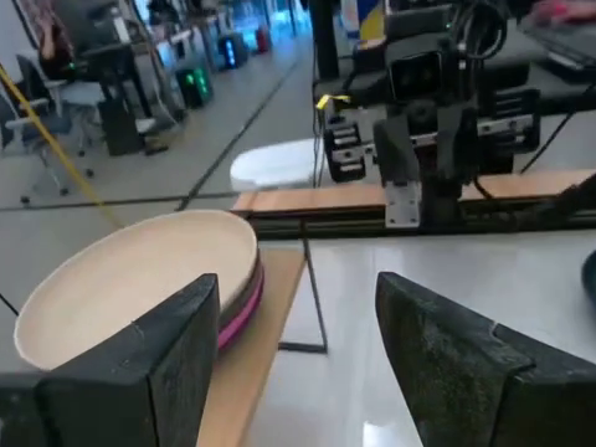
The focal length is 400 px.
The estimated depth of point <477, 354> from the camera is sixty-six millimetres.
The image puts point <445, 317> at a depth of seventy-nine millimetres.
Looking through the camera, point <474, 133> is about three hundred sixty-one millimetres away.
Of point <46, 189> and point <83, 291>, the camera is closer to point <83, 291>.
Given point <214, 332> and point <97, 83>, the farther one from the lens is point <97, 83>.
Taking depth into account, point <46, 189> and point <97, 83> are one thousand one hundred ninety-seven millimetres apart.
